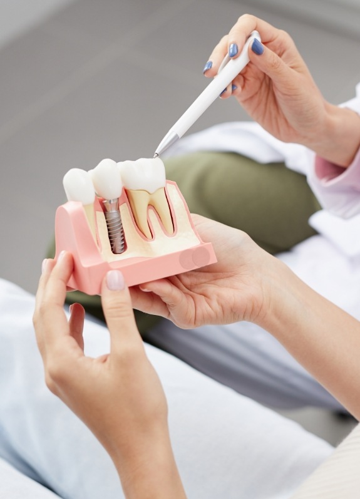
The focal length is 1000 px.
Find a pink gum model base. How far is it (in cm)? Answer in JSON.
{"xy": [130, 266], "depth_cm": 67.9}
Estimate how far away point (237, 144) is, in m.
1.081
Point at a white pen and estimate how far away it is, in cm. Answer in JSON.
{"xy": [208, 96], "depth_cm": 77.2}
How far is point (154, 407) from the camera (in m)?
0.604
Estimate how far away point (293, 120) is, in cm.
90.4
